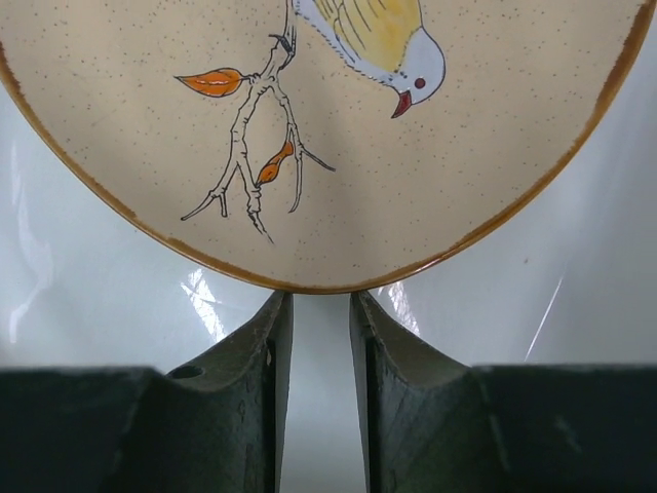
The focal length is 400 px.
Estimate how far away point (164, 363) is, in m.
0.164
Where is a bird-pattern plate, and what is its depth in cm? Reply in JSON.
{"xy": [311, 146], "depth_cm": 13.9}
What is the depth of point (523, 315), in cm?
16.1
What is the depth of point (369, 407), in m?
0.092
